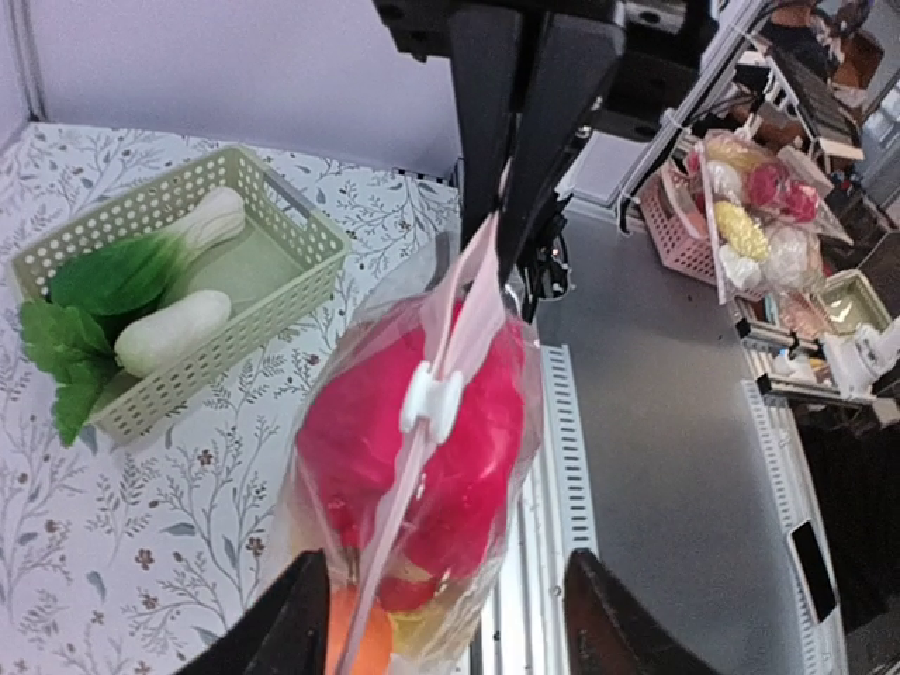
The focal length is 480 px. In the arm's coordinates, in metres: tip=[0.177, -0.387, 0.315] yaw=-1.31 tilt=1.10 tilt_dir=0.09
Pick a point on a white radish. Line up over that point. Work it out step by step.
White radish: pixel (173, 331)
Where the gripper would land: (326, 609)
Error right in the image ≈ -0.162 m
Error up in the image ≈ 0.197 m
Image right, in the arm's axes = (cos(yaw), sin(yaw)) = (cos(-1.31), sin(-1.31)) = (0.258, -0.966)
Image up, in the arm's axes = (-sin(yaw), cos(yaw)) = (0.966, 0.258)
Move = error right × image right + error up × image up = -0.162 × (0.258, -0.966) + 0.197 × (0.966, 0.258) = (0.149, 0.207) m
New position = tip + move = (0.177, -0.387) + (0.149, 0.207) = (0.326, -0.180) m
Length of the move = √(0.149² + 0.207²) = 0.255 m
Already lined up (within 0.02 m)? 0.255 ≥ 0.02, so no
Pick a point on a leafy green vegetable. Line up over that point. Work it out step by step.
Leafy green vegetable: pixel (66, 345)
Where the gripper would land: (326, 609)
Error right in the image ≈ -0.233 m
Error up in the image ≈ 0.144 m
Image right, in the arm's axes = (cos(yaw), sin(yaw)) = (cos(-1.31), sin(-1.31)) = (0.258, -0.966)
Image up, in the arm's axes = (-sin(yaw), cos(yaw)) = (0.966, 0.258)
Move = error right × image right + error up × image up = -0.233 × (0.258, -0.966) + 0.144 × (0.966, 0.258) = (0.079, 0.262) m
New position = tip + move = (0.177, -0.387) + (0.079, 0.262) = (0.256, -0.125) m
Length of the move = √(0.079² + 0.262²) = 0.274 m
Already lined up (within 0.02 m)? 0.274 ≥ 0.02, so no
